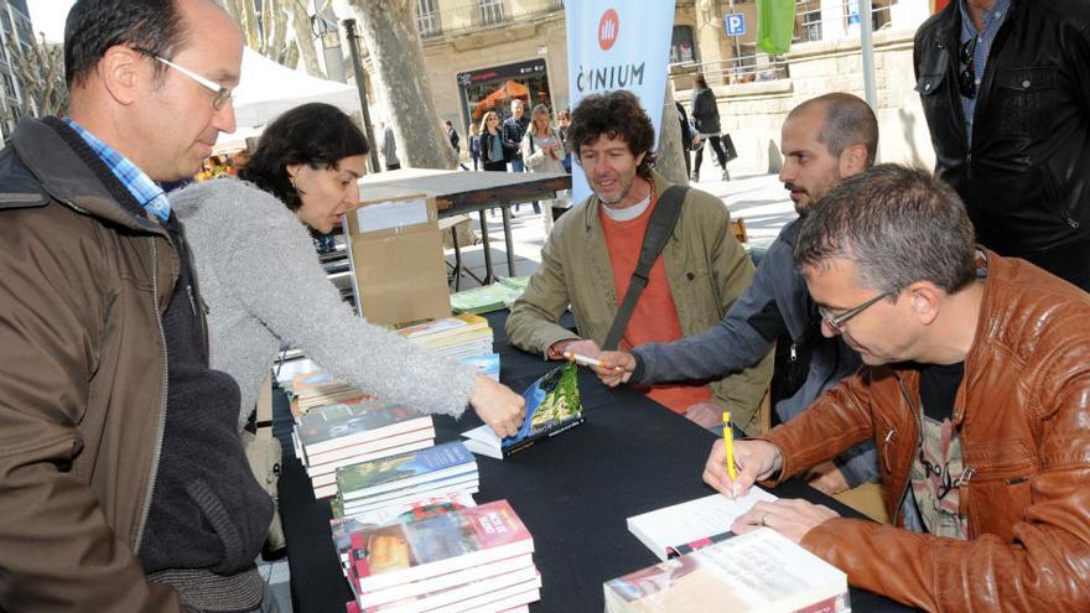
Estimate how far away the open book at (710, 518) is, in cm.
151.5
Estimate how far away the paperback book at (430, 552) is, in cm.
132.7
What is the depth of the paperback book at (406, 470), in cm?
173.7
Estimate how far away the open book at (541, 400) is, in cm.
202.1
